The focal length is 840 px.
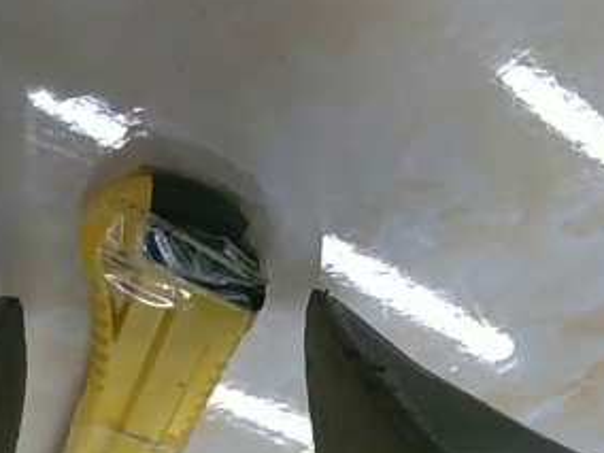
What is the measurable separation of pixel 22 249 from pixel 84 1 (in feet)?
0.159

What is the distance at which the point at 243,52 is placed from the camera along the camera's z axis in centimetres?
12.0

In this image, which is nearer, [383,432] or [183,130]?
[383,432]

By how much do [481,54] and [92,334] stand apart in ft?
0.280

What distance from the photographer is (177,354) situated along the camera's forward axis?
0.145 m

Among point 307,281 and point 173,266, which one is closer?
point 173,266

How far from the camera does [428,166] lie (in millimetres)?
140

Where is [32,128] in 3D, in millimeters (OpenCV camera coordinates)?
(-41, -15, 122)

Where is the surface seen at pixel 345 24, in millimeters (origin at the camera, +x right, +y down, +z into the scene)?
(6, -29, 120)

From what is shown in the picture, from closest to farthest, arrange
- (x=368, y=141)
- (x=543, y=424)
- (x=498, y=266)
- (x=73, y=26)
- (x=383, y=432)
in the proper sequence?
(x=383, y=432) → (x=73, y=26) → (x=368, y=141) → (x=498, y=266) → (x=543, y=424)

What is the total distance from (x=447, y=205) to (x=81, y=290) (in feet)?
0.216

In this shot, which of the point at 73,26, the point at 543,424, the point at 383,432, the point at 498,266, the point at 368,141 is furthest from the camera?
the point at 543,424

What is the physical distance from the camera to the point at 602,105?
0.137 metres

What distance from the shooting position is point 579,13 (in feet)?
0.410

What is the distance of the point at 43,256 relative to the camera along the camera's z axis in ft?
0.459

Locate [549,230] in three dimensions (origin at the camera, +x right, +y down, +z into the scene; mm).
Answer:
(43, 1, 155)

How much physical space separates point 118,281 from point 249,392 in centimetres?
5.2

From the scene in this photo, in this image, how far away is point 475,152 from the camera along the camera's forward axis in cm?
14.0

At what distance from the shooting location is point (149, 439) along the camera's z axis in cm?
15.8

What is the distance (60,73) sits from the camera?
11.7 centimetres

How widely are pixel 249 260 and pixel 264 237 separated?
0.010m

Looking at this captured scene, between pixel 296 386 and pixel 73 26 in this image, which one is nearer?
pixel 73 26

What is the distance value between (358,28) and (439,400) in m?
0.053
